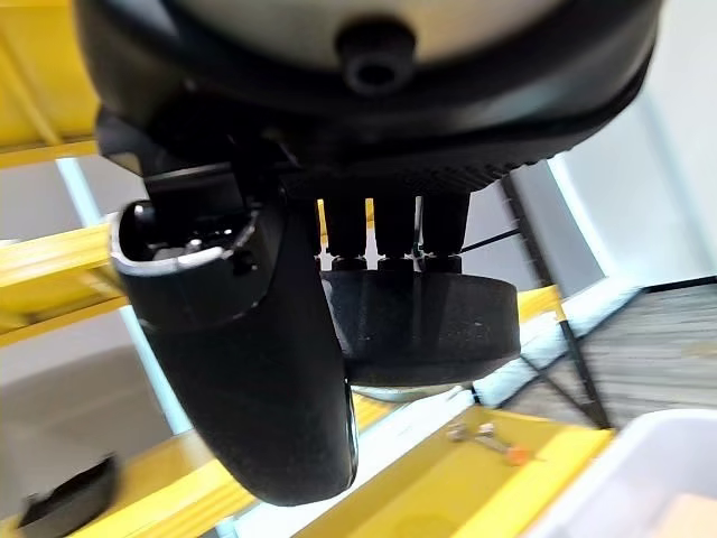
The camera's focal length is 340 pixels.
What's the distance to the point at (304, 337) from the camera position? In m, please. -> 0.065 metres.
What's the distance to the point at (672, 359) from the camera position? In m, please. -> 1.305 metres.
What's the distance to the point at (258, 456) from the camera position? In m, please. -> 0.074 metres.
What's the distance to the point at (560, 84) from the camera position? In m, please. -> 0.046 metres.
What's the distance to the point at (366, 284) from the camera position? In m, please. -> 0.090 metres.
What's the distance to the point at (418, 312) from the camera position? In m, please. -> 0.089 metres.
